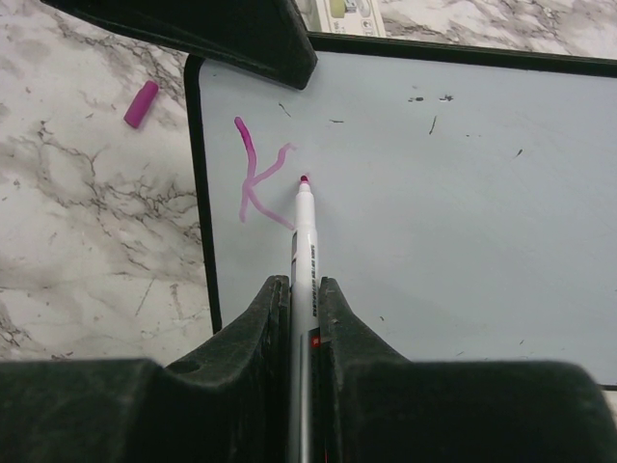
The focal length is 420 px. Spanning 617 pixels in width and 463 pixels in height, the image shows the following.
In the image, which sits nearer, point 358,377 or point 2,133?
point 358,377

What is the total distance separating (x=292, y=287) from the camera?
0.468 ft

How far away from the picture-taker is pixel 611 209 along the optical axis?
0.645 ft

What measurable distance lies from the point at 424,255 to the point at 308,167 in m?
0.079

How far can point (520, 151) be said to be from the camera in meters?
0.180

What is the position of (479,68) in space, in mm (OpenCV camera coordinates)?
(66, -63, 159)

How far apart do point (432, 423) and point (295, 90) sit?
15.3cm

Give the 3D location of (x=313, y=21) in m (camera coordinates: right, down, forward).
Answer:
(0.005, -0.185, 0.369)

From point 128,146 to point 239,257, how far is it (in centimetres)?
17.9

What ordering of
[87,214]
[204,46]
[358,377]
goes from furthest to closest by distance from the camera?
[87,214], [204,46], [358,377]

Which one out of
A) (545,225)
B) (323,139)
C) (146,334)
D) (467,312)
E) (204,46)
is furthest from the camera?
(146,334)

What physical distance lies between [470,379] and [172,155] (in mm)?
336

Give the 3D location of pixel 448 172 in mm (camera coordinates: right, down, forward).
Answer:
(64, -27, 188)

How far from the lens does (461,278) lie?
0.741 ft

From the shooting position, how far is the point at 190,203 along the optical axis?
329 mm

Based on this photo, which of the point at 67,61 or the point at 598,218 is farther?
the point at 67,61

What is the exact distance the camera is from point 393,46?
6.09 inches

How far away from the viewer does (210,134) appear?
0.180 metres

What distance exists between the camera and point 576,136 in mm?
175

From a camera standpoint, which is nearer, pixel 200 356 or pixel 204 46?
pixel 200 356

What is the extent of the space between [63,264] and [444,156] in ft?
0.907

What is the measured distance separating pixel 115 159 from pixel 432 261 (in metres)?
0.257

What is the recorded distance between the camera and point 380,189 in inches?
7.67
